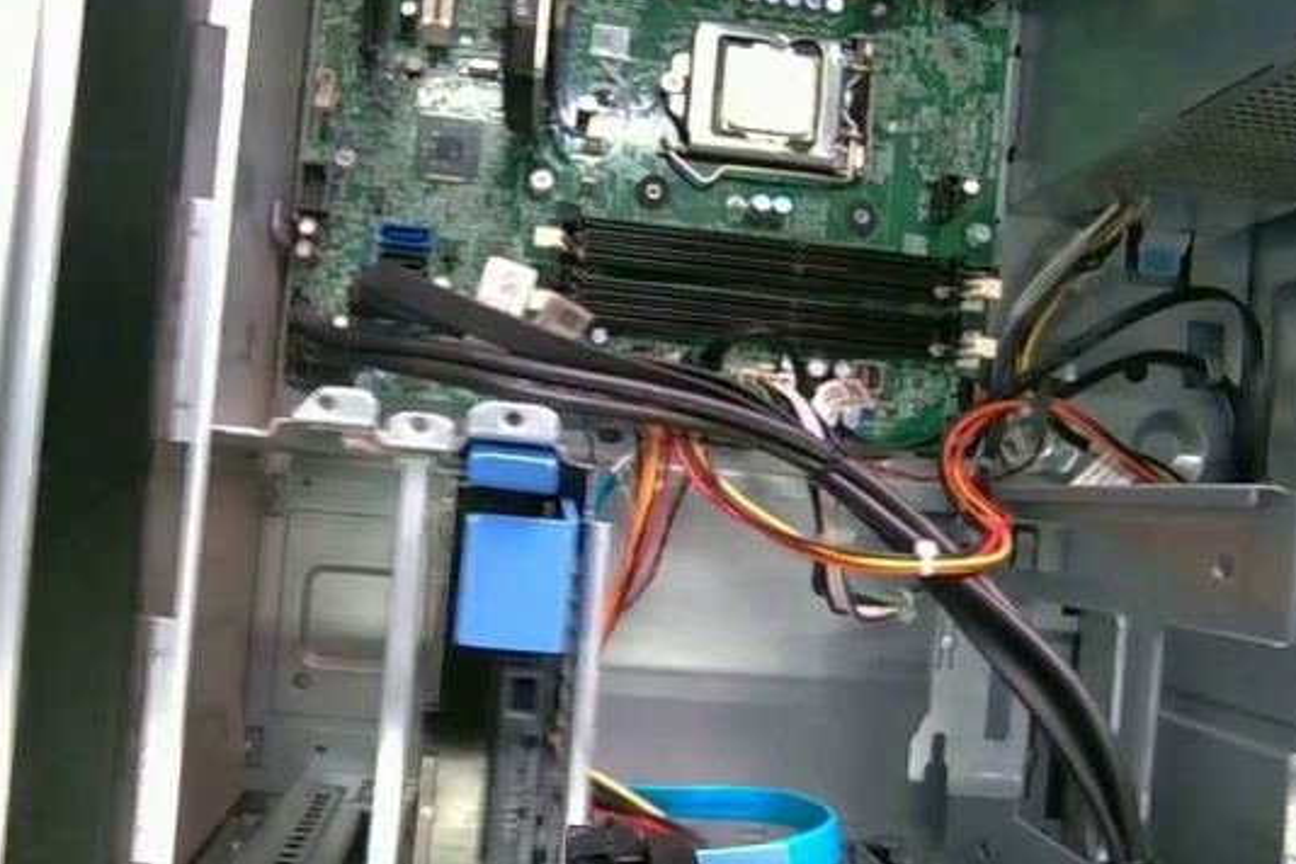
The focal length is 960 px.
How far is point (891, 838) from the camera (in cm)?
35.2
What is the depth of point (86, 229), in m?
0.164
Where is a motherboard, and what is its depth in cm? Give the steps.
Location: (654, 122)
Edges: (308, 107), (999, 172)
Span in pixels = √((999 − 308)² + (172 − 107)²) = 694 px
True span ≈ 24.4 cm
Depth = focal length × true span ÷ span in pixels = 960 × 24.4 ÷ 694 = 33.8 cm
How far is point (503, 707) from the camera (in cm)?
19.1
